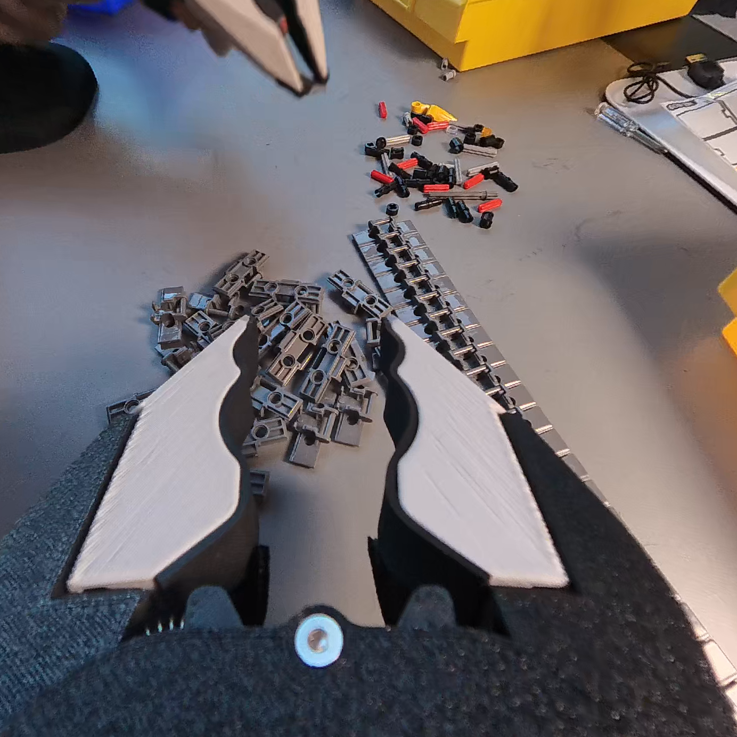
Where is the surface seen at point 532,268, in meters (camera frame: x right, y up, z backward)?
(0.090, 0.058, -0.253)

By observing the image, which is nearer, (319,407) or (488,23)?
(319,407)

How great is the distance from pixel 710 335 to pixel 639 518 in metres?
0.11

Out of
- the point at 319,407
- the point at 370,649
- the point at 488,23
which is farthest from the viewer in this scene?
the point at 488,23

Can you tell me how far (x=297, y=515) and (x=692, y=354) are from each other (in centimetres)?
20.8

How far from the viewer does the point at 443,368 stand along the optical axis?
0.11 meters

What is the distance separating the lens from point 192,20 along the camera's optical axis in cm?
22.3

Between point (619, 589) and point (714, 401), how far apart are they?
0.20 m

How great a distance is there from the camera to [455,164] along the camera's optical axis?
0.953ft

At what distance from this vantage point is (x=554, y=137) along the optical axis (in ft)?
1.06

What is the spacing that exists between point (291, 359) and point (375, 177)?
152 mm

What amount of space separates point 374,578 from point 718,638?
121 millimetres

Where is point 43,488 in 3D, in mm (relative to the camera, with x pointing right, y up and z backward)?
(-134, -49, -163)

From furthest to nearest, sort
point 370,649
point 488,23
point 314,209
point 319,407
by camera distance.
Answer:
point 488,23 > point 314,209 > point 319,407 > point 370,649

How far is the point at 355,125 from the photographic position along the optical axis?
0.31m

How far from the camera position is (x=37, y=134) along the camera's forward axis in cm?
26.5

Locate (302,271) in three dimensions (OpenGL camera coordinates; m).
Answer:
(-0.039, 0.055, -0.236)

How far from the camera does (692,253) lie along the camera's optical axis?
0.889ft

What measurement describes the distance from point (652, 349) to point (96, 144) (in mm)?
364

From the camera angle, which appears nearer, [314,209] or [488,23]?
[314,209]

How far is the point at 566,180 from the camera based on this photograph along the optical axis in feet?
0.98

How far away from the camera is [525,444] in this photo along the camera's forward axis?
0.09 metres
